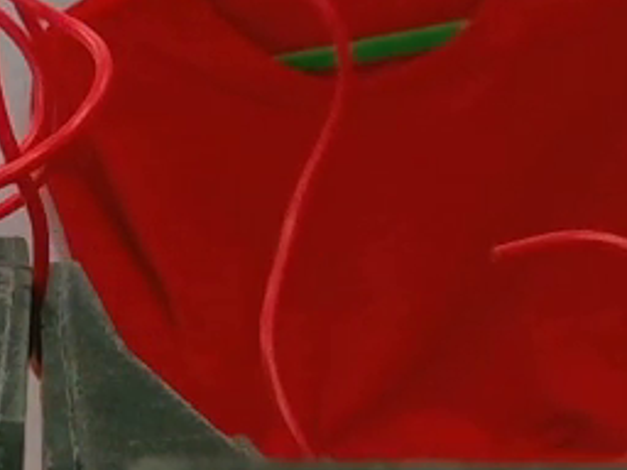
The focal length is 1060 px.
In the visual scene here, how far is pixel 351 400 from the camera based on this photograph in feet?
2.421

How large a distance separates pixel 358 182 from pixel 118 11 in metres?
0.168

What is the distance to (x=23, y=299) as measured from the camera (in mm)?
119

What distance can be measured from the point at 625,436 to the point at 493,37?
0.275 m

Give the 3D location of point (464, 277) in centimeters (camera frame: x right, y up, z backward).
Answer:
(8.3, -2.4, -66.8)

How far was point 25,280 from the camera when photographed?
0.127 metres

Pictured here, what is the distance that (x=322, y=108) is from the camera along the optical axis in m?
0.591

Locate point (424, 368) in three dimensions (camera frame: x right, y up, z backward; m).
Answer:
(0.065, -0.084, -0.729)

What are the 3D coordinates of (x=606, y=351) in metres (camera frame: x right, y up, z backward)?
(0.163, -0.066, -0.689)

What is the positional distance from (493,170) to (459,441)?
0.210 meters

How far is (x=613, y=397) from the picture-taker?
2.286 feet

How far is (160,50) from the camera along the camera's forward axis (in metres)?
0.574

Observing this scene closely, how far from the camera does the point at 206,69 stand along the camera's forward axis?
580mm

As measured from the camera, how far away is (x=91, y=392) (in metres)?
0.093

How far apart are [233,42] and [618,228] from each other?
23.3cm

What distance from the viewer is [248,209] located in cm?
64.1
